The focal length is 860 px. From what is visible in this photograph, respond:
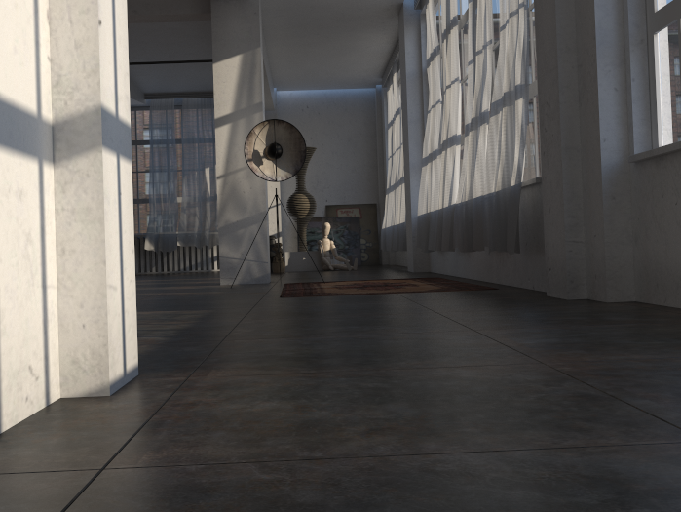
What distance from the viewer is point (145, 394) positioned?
7.79ft

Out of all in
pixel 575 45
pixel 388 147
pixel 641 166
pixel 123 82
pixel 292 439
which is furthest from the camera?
pixel 388 147

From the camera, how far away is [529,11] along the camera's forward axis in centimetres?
701

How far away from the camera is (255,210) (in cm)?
1047

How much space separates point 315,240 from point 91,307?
16.8 meters

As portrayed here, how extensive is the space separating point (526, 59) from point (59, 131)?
193 inches

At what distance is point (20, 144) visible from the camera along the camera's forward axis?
2097 millimetres

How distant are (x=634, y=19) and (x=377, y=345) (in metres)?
2.95

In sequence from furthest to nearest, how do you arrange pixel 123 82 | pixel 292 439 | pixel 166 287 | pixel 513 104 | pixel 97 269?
pixel 166 287, pixel 513 104, pixel 123 82, pixel 97 269, pixel 292 439

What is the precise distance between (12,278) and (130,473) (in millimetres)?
712

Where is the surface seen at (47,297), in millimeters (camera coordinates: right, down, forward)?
(-773, 110, 2276)

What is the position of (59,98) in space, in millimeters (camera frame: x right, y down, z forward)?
(-774, -433, 2364)

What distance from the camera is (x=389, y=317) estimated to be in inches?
184

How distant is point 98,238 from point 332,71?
1540 cm

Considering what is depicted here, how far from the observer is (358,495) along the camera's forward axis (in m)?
1.33

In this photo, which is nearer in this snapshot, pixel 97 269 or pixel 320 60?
pixel 97 269

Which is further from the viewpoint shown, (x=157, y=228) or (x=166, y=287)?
(x=157, y=228)

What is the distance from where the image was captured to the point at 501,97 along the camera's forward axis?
291 inches

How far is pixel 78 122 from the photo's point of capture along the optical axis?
2.37 metres

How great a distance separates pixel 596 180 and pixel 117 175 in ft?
11.6

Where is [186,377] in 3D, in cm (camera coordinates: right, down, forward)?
(-47, 37, 267)

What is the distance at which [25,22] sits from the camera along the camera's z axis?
2159 mm

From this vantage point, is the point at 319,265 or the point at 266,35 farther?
the point at 319,265
